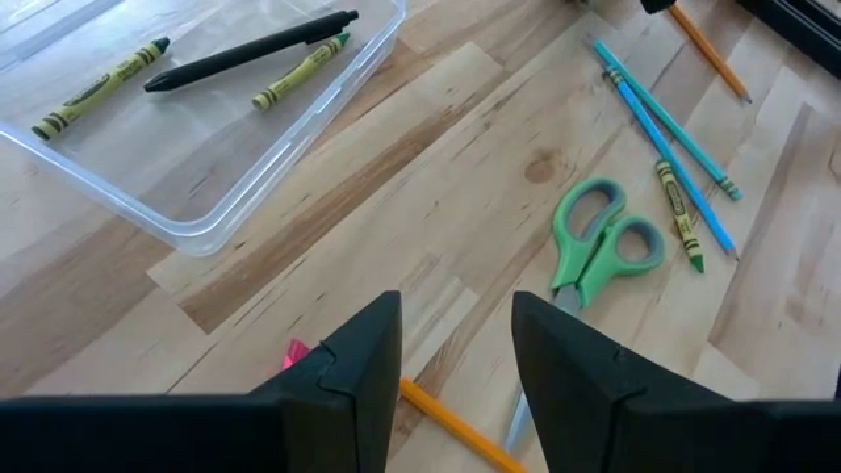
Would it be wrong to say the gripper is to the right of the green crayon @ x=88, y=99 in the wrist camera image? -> no
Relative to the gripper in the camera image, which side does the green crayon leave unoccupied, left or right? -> right
